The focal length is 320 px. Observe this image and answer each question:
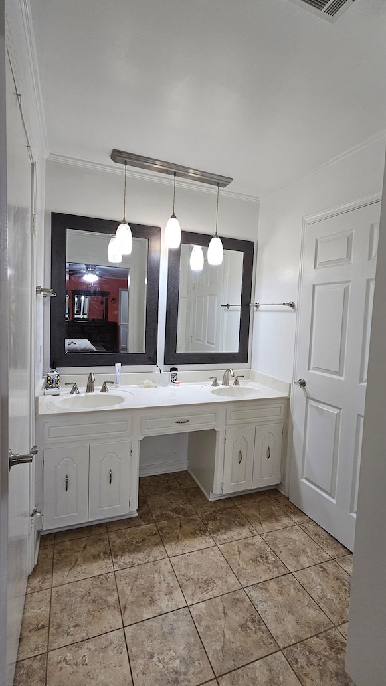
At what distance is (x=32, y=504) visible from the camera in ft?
5.33

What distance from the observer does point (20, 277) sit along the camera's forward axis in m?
1.24

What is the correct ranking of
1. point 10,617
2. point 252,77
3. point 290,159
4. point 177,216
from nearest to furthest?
1. point 10,617
2. point 252,77
3. point 290,159
4. point 177,216

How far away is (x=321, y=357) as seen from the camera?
7.09ft

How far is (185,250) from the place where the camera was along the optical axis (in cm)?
263

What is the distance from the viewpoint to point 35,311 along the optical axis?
170 cm

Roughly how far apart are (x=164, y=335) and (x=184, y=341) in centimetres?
18

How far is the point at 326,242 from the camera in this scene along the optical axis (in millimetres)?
2110

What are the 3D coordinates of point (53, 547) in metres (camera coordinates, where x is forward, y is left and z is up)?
(1.89, 0.80, -1.16)

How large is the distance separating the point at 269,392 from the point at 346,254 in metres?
1.15

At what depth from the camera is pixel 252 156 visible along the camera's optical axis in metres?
2.09

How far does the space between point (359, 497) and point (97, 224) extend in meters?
2.25

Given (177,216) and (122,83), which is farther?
(177,216)

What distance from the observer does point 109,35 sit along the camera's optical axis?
1211 millimetres

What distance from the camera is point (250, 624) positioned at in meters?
1.49

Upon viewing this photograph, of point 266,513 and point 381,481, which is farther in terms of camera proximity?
point 266,513

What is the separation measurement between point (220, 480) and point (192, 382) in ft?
2.54

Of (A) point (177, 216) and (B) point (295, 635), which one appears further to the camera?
(A) point (177, 216)

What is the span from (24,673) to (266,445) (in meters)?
1.75

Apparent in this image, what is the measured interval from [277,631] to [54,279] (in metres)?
2.32

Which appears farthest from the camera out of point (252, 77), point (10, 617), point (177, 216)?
point (177, 216)

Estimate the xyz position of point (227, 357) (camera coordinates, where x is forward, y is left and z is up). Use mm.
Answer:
(2872, -305, -123)

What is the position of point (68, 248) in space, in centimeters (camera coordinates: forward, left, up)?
(230, 90, 68)
